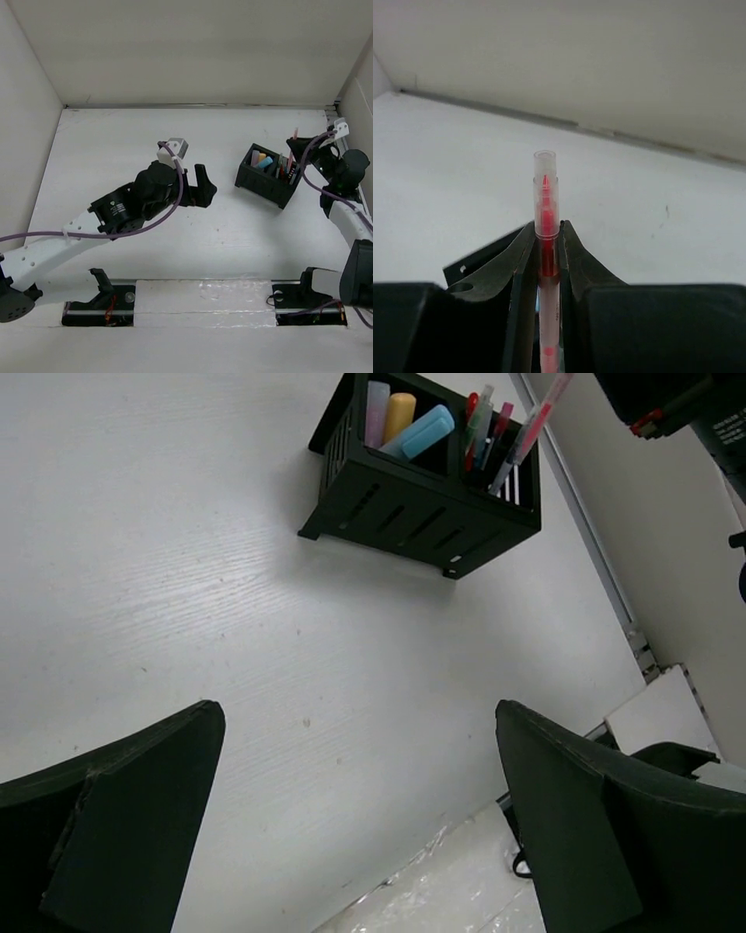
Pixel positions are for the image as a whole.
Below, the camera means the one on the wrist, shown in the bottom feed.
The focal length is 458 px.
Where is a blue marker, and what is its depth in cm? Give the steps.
Location: (423, 433)
Endpoints: (409, 425), (427, 448)
Size in the image = √((427 − 409)² + (448 − 425)²) = 29 px
Actual size ≈ 2.3 cm
Distance from the camera = focal length × actual size ÷ size in the image = 458 × 2.3 ÷ 29 = 36.3 cm
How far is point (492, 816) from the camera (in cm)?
47.4
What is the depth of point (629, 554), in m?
0.661
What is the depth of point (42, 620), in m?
0.337
